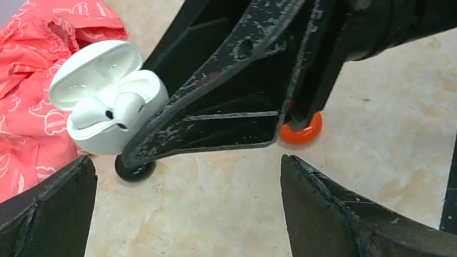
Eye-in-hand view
### Between the white earbud at pixel 128,104 and the white charging case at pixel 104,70, which sits closer to the tool tip? Reply in plain English.
My pick is the white earbud.

